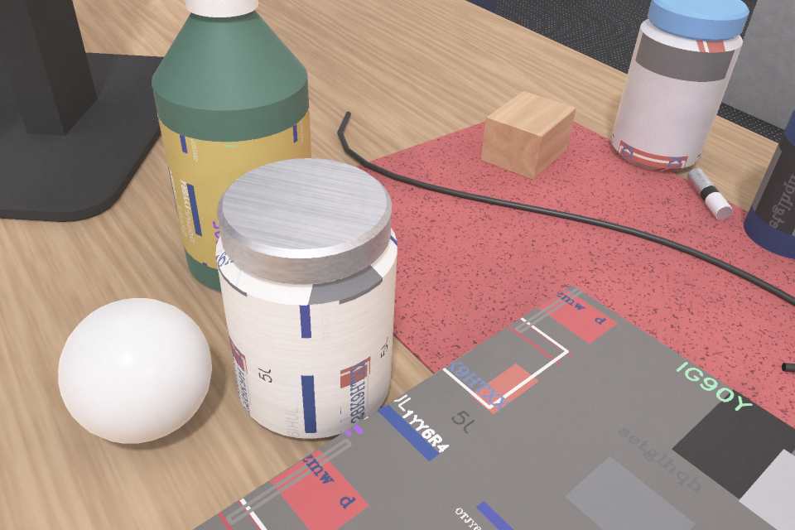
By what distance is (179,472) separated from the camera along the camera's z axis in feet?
0.880

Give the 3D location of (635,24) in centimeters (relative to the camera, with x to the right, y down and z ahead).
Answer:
(86.4, -87.3, 247.8)

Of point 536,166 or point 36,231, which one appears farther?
point 536,166

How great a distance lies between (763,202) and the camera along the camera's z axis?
390 mm

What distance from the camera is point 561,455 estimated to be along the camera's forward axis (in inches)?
10.08

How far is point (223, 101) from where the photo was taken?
0.930 ft

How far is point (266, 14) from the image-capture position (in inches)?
26.24

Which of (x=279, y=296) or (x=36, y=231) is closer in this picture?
(x=279, y=296)

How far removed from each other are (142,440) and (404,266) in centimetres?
16.4

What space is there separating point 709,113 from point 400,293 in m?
0.238

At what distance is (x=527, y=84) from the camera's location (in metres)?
0.564

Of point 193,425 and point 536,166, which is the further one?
point 536,166

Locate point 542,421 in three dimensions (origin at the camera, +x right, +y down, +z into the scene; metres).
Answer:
(0.057, 0.062, 0.268)

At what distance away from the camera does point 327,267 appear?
225mm

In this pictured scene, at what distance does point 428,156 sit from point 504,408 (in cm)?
23.3

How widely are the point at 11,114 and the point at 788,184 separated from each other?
491 mm

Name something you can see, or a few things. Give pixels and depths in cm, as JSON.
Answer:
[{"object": "ball", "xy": [134, 370], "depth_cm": 24.4}, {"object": "jar", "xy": [308, 294], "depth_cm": 23.0}]

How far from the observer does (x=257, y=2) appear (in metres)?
0.289
